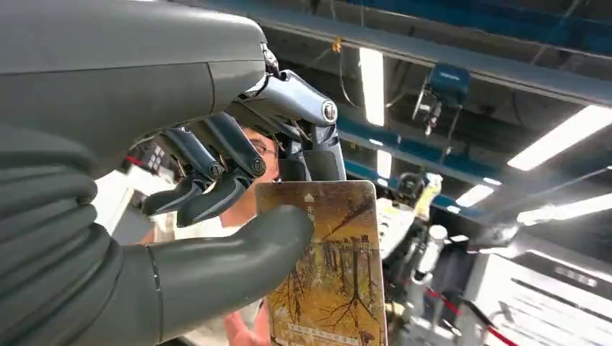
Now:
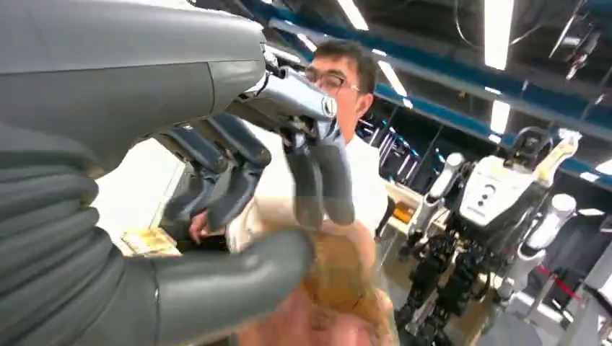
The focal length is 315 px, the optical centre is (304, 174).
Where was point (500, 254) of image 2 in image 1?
[399, 285]
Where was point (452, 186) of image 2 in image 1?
hidden
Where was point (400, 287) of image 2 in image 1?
hidden
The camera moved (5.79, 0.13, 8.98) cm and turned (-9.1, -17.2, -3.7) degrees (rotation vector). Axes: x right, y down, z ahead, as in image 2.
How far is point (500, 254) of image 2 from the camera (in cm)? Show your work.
Match in image 1: (399, 285)
Lens distortion: small
Without the rotation = (399, 285) rotated by (9.1, 17.2, 3.7) degrees = (501, 252)
Shift in y = 252 - 254 = -2 px, too small to triangulate
Depth by eye ≈ 164.3 cm
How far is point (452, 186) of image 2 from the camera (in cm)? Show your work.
Match in image 1: hidden, so can't triangulate
Depth by eye ≈ 190.6 cm
